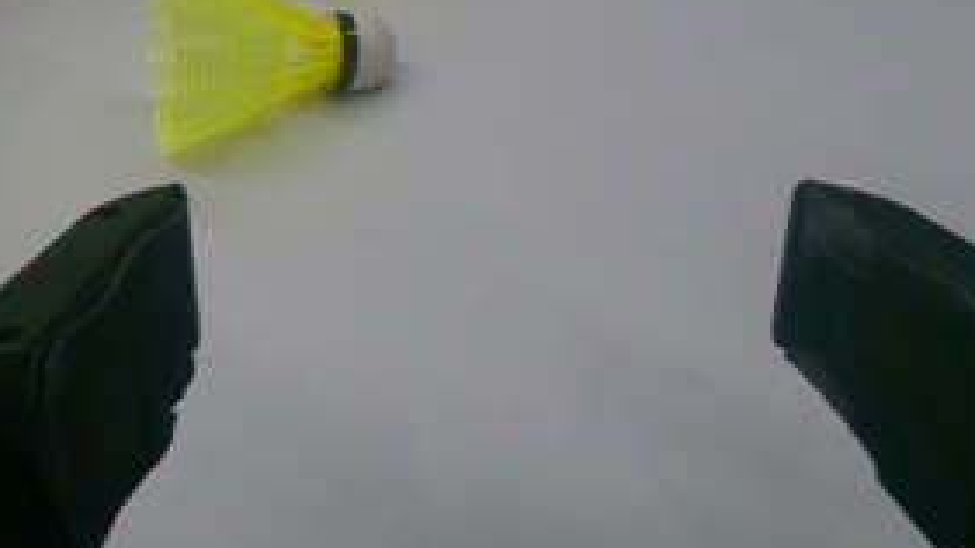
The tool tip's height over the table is 7 cm.
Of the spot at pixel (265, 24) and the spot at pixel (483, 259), the spot at pixel (265, 24) is higher.
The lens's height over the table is 14 cm.
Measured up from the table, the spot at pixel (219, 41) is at 3 cm.
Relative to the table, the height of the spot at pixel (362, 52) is 2 cm.
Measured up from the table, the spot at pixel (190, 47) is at 3 cm.
